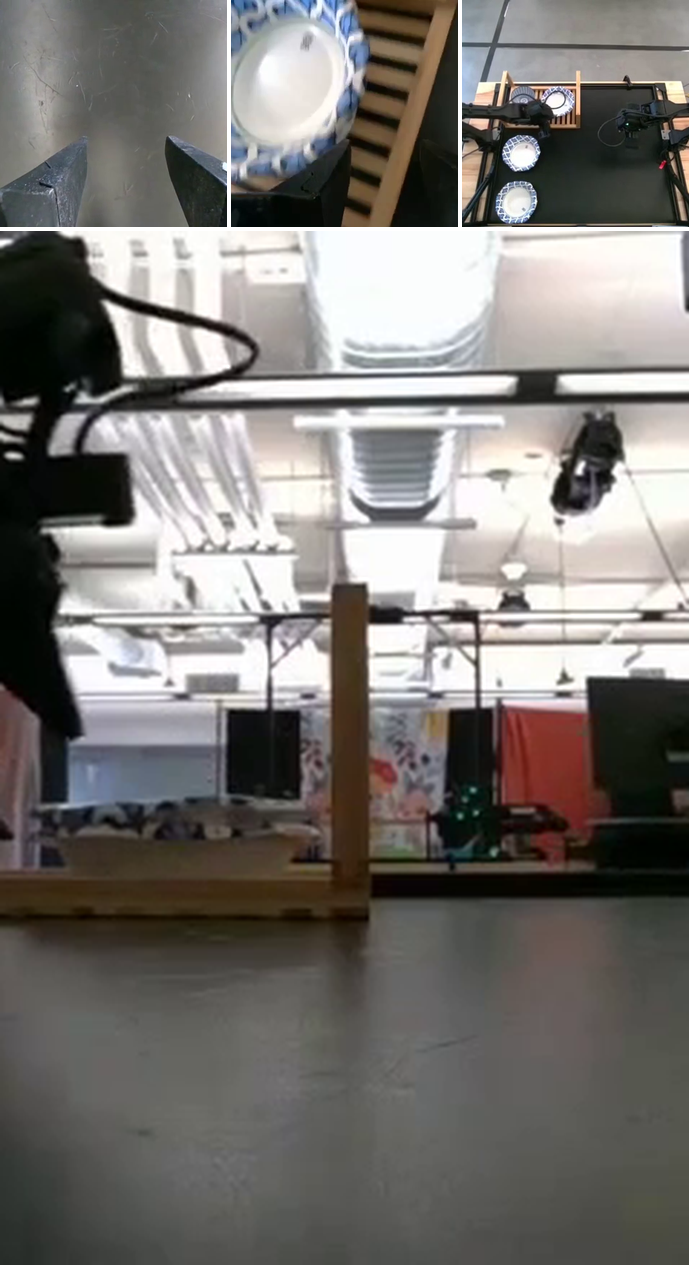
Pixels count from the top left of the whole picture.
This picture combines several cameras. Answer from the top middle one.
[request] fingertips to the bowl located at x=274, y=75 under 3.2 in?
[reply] nope
